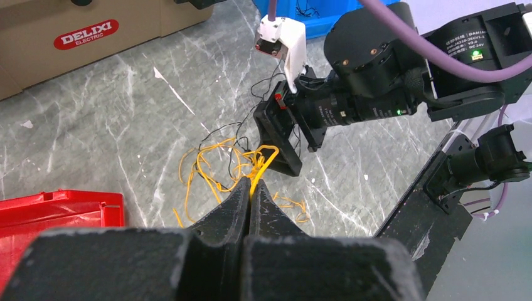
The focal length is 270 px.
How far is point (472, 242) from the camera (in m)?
0.501
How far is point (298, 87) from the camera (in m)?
0.301
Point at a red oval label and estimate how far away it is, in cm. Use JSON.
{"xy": [71, 40], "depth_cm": 32.5}
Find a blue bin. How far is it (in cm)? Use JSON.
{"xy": [327, 17], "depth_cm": 55.5}
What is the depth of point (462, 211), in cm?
51.8
